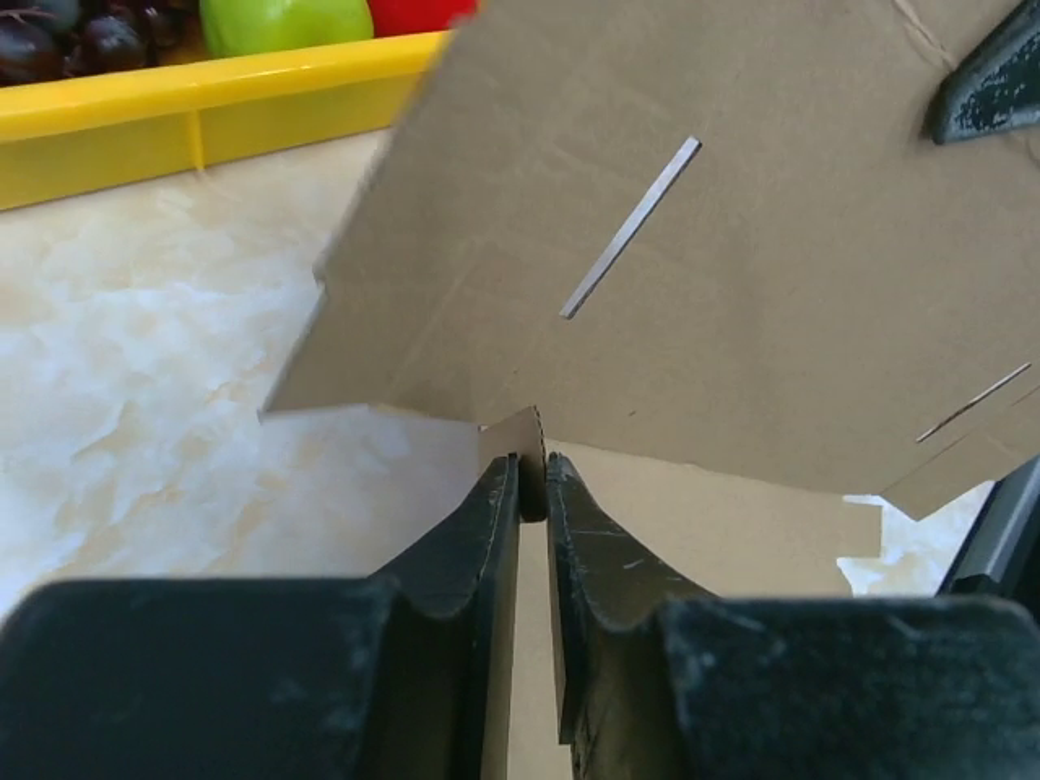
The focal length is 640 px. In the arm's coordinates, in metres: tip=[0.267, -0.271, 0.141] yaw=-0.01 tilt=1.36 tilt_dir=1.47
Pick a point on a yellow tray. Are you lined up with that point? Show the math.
Yellow tray: pixel (77, 137)
Spot straight below the gripper: (532, 472)
Offset right in the picture ≈ -0.147 m
Offset up in the picture ≈ 0.134 m
Picture right, in the arm's axes = (cos(yaw), sin(yaw)) = (cos(-0.01), sin(-0.01)) = (1.000, -0.010)
Picture up, in the arm's axes = (-sin(yaw), cos(yaw)) = (0.010, 1.000)
Move = offset right × picture right + offset up × picture up = -0.147 × (1.000, -0.010) + 0.134 × (0.010, 1.000) = (-0.146, 0.135) m
Goal = tip + move = (0.267, -0.271) + (-0.146, 0.135) = (0.121, -0.136) m
Distance to move = √((-0.146)² + 0.135²) = 0.199 m
Lined up (within 0.02 m)? 0.199 ≥ 0.02, so no
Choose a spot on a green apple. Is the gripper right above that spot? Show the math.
Green apple: pixel (239, 28)
Spot straight below the gripper: (532, 472)
Offset right in the picture ≈ -0.105 m
Offset up in the picture ≈ 0.197 m
Picture right, in the arm's axes = (cos(yaw), sin(yaw)) = (cos(-0.01), sin(-0.01)) = (1.000, -0.010)
Picture up, in the arm's axes = (-sin(yaw), cos(yaw)) = (0.010, 1.000)
Move = offset right × picture right + offset up × picture up = -0.105 × (1.000, -0.010) + 0.197 × (0.010, 1.000) = (-0.103, 0.198) m
Goal = tip + move = (0.267, -0.271) + (-0.103, 0.198) = (0.164, -0.073) m
Distance to move = √((-0.103)² + 0.198²) = 0.223 m
Lined up (within 0.02 m)? 0.223 ≥ 0.02, so no
